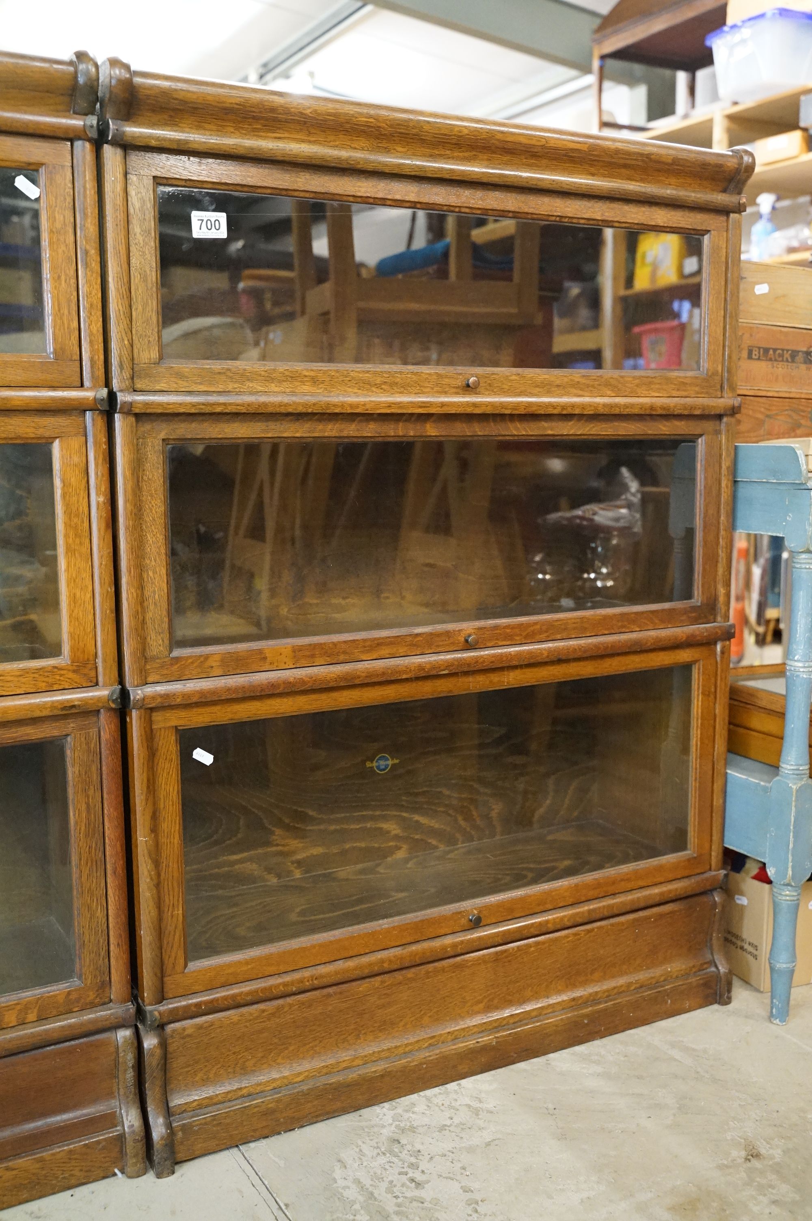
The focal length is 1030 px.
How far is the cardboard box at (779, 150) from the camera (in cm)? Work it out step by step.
Endpoints: (754, 154), (808, 140)
Actual size ≈ 18.9 cm
Apparent size = √((808 − 754)² + (154 − 140)²) = 56 px
Depth = focal length × actual size ÷ apparent size = 1030 × 18.9 ÷ 56 = 347.6 cm
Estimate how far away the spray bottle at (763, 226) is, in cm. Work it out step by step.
Endpoints: (766, 192), (761, 260)
Actual size ≈ 24.6 cm
Apparent size = √((766 − 761)² + (260 − 192)²) = 68 px
Depth = focal length × actual size ÷ apparent size = 1030 × 24.6 ÷ 68 = 372.6 cm
